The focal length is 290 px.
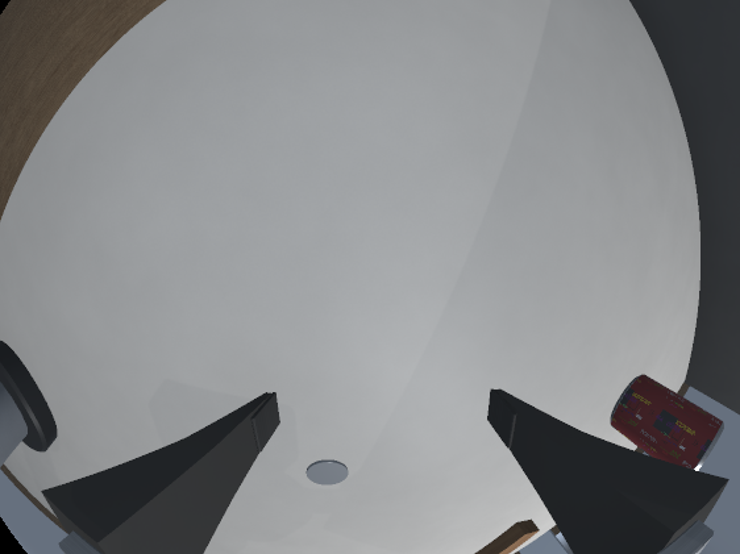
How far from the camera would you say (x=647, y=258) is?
0.494 ft

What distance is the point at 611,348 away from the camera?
0.163 metres

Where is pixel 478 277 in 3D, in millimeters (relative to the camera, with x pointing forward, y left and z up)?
(122, -49, 0)

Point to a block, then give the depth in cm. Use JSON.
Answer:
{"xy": [504, 544], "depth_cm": 20.9}

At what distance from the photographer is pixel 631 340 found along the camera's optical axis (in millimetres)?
169

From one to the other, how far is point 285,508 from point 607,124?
324 mm

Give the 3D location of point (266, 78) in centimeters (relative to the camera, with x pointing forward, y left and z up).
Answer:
(8.6, 4.1, 7.5)

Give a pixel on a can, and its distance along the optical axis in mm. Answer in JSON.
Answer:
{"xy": [653, 417], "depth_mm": 143}

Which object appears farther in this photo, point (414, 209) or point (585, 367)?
point (585, 367)

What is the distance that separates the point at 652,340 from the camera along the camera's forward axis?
0.601ft

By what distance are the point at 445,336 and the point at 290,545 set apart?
22.3cm

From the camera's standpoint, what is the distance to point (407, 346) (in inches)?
4.87

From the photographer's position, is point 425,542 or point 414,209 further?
point 425,542

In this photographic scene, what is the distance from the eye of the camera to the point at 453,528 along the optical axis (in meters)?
0.187

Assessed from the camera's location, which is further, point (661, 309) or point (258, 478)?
point (661, 309)

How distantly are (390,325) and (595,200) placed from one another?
139 millimetres

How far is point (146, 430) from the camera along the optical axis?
112mm

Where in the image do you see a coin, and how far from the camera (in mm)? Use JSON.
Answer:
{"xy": [327, 471], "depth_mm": 134}

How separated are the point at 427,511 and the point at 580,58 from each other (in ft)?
1.089

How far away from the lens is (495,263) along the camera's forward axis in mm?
122
